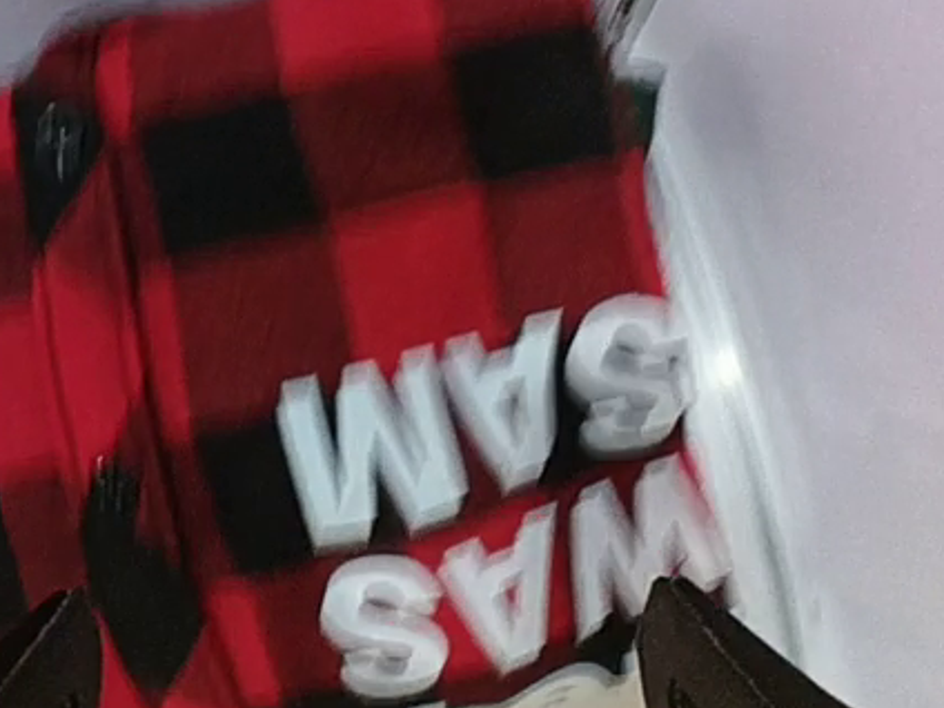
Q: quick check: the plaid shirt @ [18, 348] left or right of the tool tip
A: Left.
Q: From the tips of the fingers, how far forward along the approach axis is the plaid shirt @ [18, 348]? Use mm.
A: 83 millimeters.
